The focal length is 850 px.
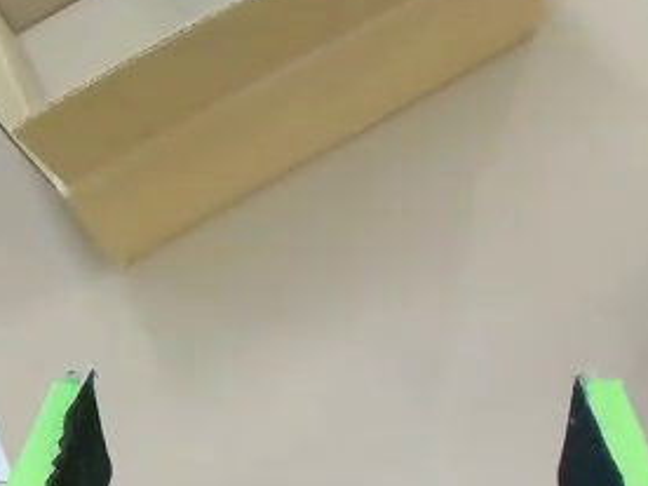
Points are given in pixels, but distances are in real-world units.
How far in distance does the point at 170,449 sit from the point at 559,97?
13.86 inches

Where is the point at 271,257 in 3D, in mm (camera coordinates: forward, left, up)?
(553, 34, -9)

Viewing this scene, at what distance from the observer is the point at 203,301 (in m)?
0.54

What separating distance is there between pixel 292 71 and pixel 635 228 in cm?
24.2

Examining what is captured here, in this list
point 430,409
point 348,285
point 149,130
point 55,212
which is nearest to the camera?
point 149,130

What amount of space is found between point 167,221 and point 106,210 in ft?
0.17

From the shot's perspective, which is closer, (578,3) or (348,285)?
(348,285)

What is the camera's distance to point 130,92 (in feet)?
1.33

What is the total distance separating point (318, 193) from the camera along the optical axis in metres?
0.57

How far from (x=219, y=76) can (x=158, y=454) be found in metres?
0.23

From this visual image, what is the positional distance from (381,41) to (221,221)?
161 millimetres

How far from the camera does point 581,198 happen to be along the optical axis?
0.54 metres

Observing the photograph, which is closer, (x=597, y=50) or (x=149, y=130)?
(x=149, y=130)

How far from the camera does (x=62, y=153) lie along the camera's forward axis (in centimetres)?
42.3

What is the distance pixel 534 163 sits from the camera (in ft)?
1.84

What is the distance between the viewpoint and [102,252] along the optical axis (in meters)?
0.54

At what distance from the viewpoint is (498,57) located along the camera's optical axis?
60.0cm

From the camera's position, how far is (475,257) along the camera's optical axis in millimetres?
535

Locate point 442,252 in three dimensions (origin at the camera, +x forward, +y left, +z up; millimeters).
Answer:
(540, -75, -7)

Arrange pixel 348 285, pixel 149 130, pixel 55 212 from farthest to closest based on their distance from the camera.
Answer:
1. pixel 55 212
2. pixel 348 285
3. pixel 149 130

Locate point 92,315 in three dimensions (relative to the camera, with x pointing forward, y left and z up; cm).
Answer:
(54.8, 15.2, -5.0)

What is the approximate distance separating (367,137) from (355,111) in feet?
0.10
